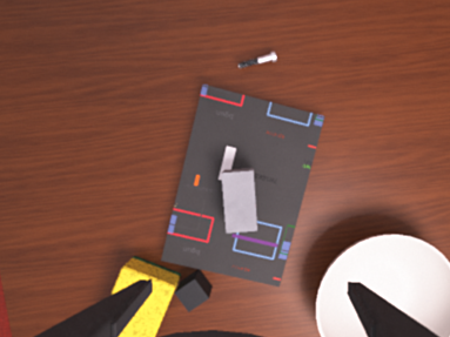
The camera is separated from the bowl at (397, 281) by 40cm.
From the current fingertip position, the sponge at (152, 307) is reached by moving 13cm left, 13cm down and 20cm forward.
From the hand's current position, the spot at (340, 115) is to the right.
Distance from the claw tips to the block at (239, 200) is estimated at 20cm.
Laterally, the book at (277, 181) lies away from the gripper tips by 2cm right.
I need to move sideways to line up with the cube at (194, 290), and the move is 8cm left.
To be level with the book at (277, 181), the gripper must still advance 23cm.
